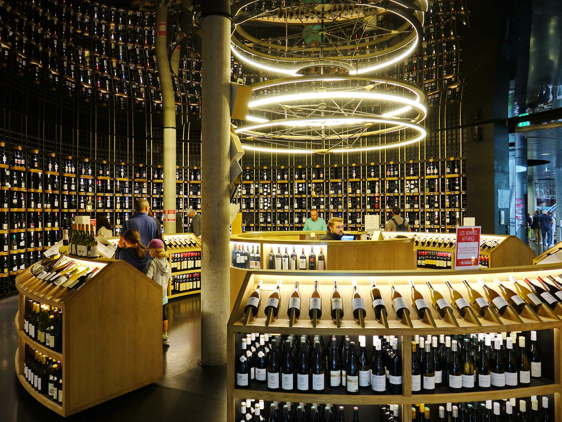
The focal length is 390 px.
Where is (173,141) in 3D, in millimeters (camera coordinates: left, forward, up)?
(2707, 9909, 1739)

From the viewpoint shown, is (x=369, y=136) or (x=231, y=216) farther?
(x=369, y=136)

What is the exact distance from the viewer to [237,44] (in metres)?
4.80

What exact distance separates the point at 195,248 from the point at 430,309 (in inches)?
232

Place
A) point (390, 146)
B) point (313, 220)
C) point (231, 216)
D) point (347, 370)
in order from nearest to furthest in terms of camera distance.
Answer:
point (347, 370) → point (231, 216) → point (390, 146) → point (313, 220)

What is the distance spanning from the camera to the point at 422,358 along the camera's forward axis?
2595 mm

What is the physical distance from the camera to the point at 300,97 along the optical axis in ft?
13.0

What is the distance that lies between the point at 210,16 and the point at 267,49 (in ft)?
5.38

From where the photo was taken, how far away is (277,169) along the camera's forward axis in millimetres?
12094

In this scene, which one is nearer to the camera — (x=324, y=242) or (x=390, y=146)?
(x=324, y=242)

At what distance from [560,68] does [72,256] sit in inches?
372

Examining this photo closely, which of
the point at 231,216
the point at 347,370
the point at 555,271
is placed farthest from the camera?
the point at 231,216

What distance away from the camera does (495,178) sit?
9214mm

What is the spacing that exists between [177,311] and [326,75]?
4.56 metres

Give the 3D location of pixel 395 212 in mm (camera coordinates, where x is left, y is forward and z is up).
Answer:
(-2517, 8623, -30)

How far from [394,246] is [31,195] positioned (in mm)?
7079

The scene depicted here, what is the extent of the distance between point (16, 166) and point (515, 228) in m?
11.3

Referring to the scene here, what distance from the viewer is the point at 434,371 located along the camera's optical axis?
2493 mm

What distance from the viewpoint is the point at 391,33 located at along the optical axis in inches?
193

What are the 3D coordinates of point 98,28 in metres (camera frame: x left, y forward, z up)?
(4.46, 9.61, 4.46)

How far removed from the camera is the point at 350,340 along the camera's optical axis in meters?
2.70

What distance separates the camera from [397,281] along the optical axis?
2829mm
